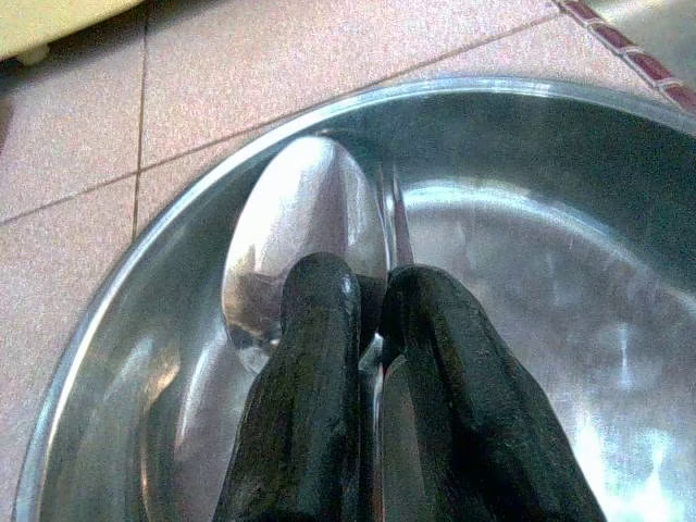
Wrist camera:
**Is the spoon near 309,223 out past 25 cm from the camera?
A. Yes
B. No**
B

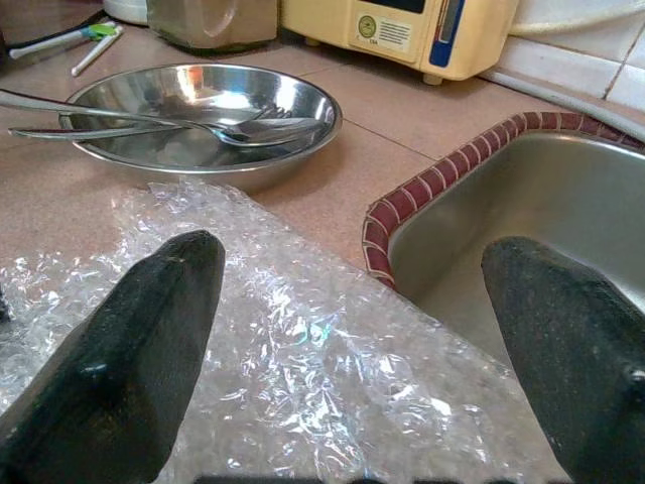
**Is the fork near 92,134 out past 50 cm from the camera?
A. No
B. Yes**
A

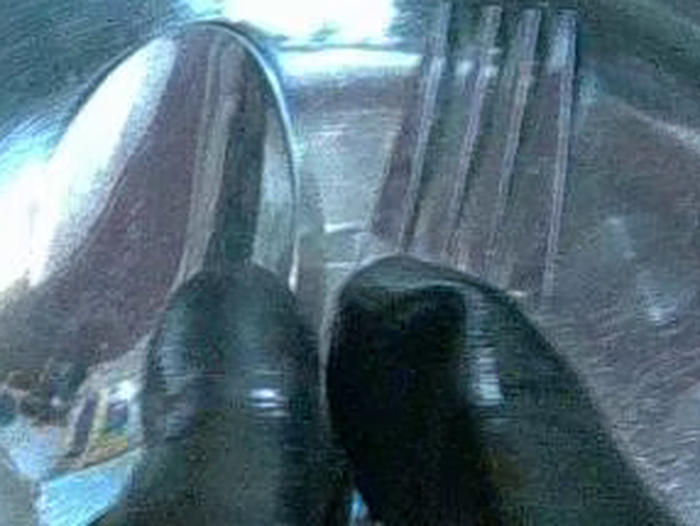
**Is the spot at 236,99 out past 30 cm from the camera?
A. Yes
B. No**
B

